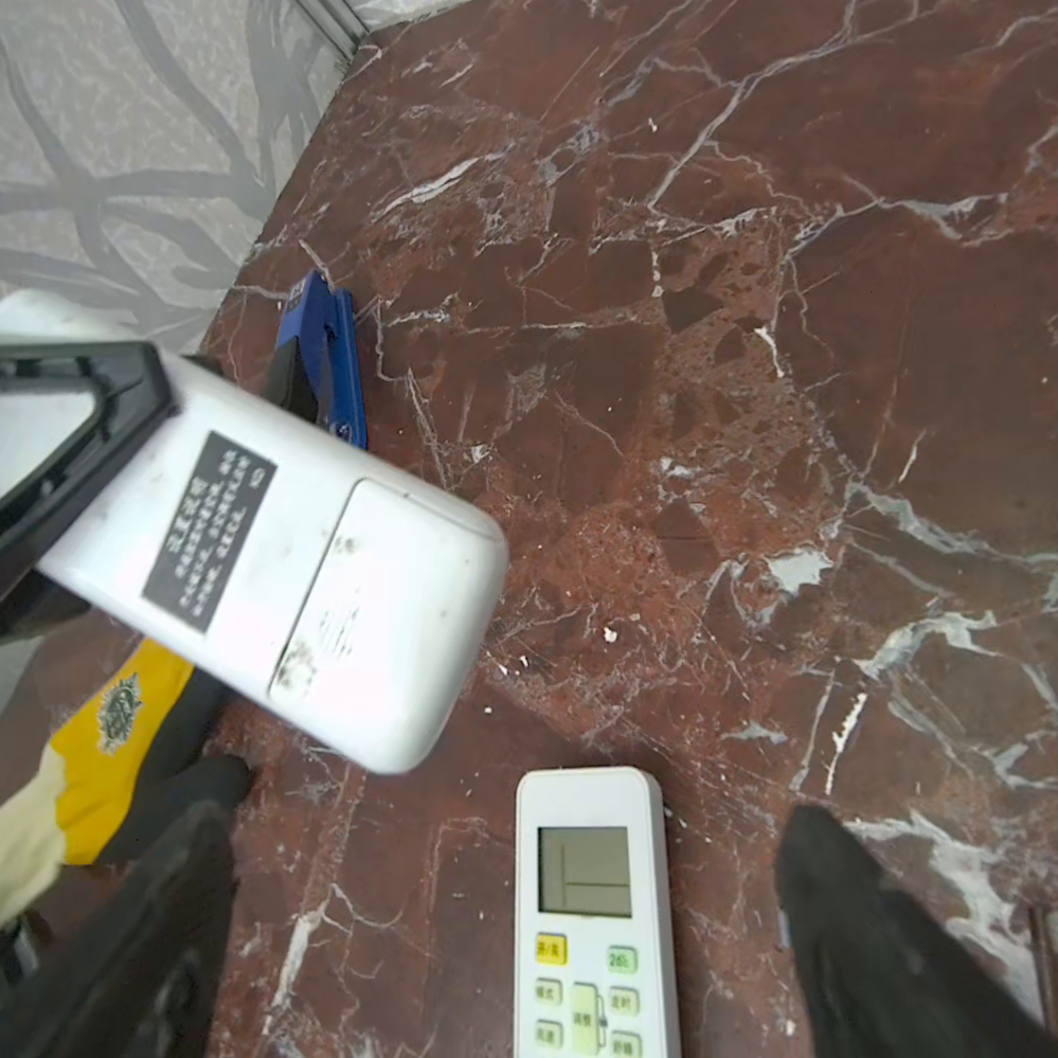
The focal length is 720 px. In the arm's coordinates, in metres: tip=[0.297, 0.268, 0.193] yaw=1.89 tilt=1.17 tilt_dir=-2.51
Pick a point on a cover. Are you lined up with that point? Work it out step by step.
Cover: pixel (386, 602)
Where the gripper would land, going straight down: (837, 899)
Gap right in the image ~ -0.035 m
Gap up in the image ~ 0.043 m
Image right, in the arm's axes = (cos(yaw), sin(yaw)) = (cos(1.89), sin(1.89)) = (-0.314, 0.949)
Image up, in the arm's axes = (-sin(yaw), cos(yaw)) = (-0.949, -0.314)
Move = gap right * image right + gap up * image up = -0.035 * (-0.314, 0.949) + 0.043 * (-0.949, -0.314) = (-0.030, -0.047) m
Target = tip + move = (0.297, 0.268) + (-0.030, -0.047) = (0.267, 0.221) m
Length of the move = sqrt((-0.030)**2 + (-0.047)**2) = 0.056 m
Lined up (within 0.02 m)? 0.056 >= 0.02, so no
